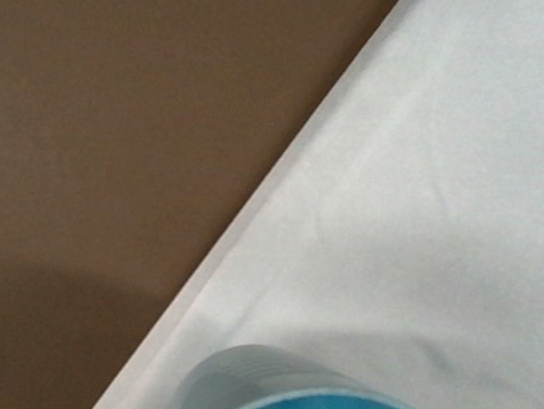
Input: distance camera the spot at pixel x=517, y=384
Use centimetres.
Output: 28.9 cm
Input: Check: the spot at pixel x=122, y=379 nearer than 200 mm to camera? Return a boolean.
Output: false
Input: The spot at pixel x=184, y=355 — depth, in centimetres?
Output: 26.5 cm
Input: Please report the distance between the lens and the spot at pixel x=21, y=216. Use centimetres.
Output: 25.6 cm
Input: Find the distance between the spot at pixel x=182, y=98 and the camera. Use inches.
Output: 10.5 in
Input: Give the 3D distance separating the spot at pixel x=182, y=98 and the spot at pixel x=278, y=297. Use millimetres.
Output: 95 mm
